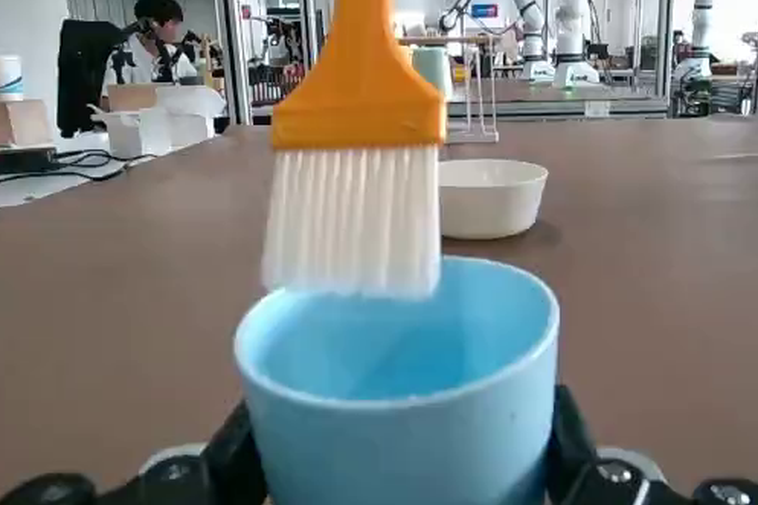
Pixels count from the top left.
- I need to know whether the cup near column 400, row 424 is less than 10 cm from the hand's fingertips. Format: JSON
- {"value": true}
